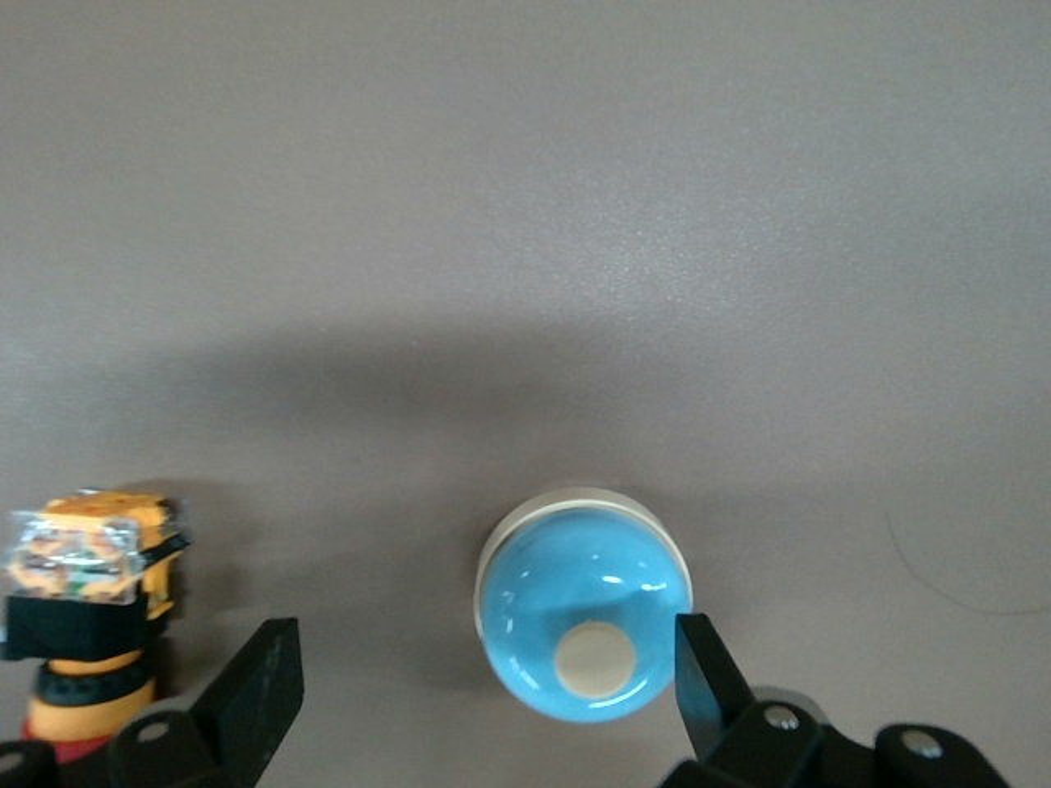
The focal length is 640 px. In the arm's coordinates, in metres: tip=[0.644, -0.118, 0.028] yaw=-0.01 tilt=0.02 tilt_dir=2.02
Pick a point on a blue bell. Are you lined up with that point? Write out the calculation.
Blue bell: at (585, 626)
Going straight down, the gripper lands at: (488, 621)
Error right in the image ≈ 0.025 m
Error up in the image ≈ 0.002 m
Image right, in the arm's axes = (cos(yaw), sin(yaw)) = (cos(-0.01), sin(-0.01)) = (1.000, -0.010)
Image up, in the arm's axes = (-sin(yaw), cos(yaw)) = (0.010, 1.000)
Move = error right × image right + error up × image up = 0.025 × (1.000, -0.010) + 0.002 × (0.010, 1.000) = (0.025, 0.002) m
Goal = tip + move = (0.644, -0.118) + (0.025, 0.002) = (0.669, -0.116) m
Distance to move = √(0.025² + 0.002²) = 0.025 m
Lined up (within 0.02 m)? 0.025 ≥ 0.02, so no
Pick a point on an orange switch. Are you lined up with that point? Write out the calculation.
Orange switch: at (92, 601)
Going straight down, the gripper lands at: (488, 621)
Error right in the image ≈ -0.106 m
Error up in the image ≈ 0.007 m
Image right, in the arm's axes = (cos(yaw), sin(yaw)) = (cos(-0.01), sin(-0.01)) = (1.000, -0.010)
Image up, in the arm's axes = (-sin(yaw), cos(yaw)) = (0.010, 1.000)
Move = error right × image right + error up × image up = -0.106 × (1.000, -0.010) + 0.007 × (0.010, 1.000) = (-0.106, 0.008) m
Goal = tip + move = (0.644, -0.118) + (-0.106, 0.008) = (0.538, -0.110) m
Distance to move = √((-0.106)² + 0.008²) = 0.106 m
Lined up (within 0.02 m)? 0.106 ≥ 0.02, so no
